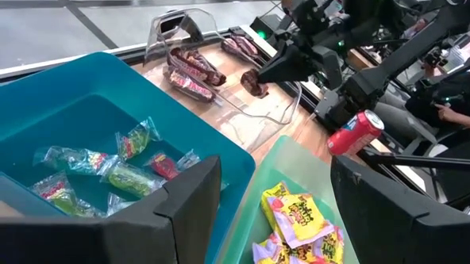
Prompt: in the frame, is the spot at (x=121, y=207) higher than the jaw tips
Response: No.

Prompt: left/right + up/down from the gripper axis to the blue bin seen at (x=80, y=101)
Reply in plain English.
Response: The alignment correction needed for the blue bin seen at (x=80, y=101) in the gripper's frame is 243 mm to the left and 33 mm down.

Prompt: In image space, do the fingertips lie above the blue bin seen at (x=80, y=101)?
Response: No.

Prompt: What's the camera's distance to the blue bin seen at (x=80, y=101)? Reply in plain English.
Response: The blue bin seen at (x=80, y=101) lies at roughly 338 mm from the camera.

